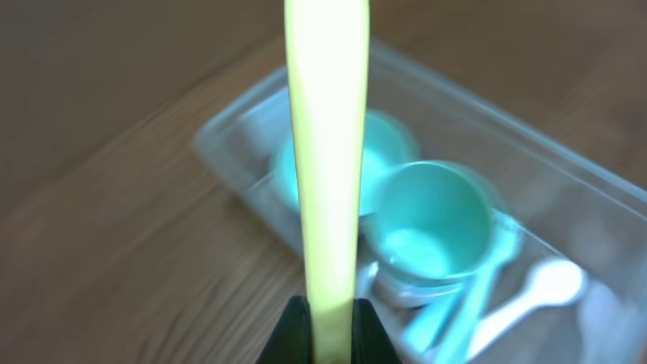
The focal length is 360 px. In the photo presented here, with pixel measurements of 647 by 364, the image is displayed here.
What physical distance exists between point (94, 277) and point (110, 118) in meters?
0.21

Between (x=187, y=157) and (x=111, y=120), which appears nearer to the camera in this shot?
(x=187, y=157)

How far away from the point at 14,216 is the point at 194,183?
21.5cm

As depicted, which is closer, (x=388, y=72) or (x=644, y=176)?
(x=644, y=176)

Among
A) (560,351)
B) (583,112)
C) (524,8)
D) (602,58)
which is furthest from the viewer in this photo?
(524,8)

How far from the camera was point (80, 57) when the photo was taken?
1.603 ft

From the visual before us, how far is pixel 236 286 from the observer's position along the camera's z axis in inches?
13.16

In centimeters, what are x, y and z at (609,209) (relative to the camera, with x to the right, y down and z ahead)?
(26.5, 2.5, 31.9)

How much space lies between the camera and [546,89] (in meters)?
0.41

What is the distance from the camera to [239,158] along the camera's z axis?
14.47 inches

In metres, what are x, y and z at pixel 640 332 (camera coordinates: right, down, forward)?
(0.245, 0.116, 0.263)

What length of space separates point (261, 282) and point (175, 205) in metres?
0.14

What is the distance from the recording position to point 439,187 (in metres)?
0.23

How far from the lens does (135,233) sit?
0.38 metres

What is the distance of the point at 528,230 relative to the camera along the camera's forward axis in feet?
1.05

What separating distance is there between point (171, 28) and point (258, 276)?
38.0 centimetres

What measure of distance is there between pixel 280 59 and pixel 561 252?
41.2cm

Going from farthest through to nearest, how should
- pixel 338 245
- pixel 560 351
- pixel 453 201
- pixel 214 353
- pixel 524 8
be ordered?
pixel 524 8 → pixel 214 353 → pixel 560 351 → pixel 453 201 → pixel 338 245

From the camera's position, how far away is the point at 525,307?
0.28 m

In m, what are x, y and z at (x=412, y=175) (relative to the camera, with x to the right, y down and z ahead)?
(0.057, -0.004, 0.230)

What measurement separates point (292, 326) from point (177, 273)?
31.3 centimetres

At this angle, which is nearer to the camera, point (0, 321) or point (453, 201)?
point (453, 201)

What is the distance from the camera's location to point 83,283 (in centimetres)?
36.1
